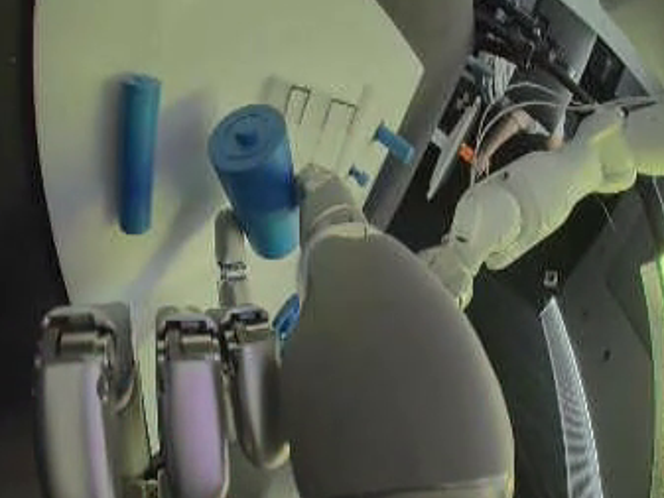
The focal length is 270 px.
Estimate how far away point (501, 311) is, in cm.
173.6
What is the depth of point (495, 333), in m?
1.528
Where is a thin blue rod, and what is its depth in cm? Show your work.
Location: (140, 154)
Edges: (129, 233), (141, 76)
Apparent span = √((141 − 129)² + (233 − 76)²) = 157 px
True span ≈ 5.0 cm
Depth = focal length × true span / apparent span = 270 × 5.0 / 157 = 8.6 cm
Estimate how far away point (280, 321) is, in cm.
35.2
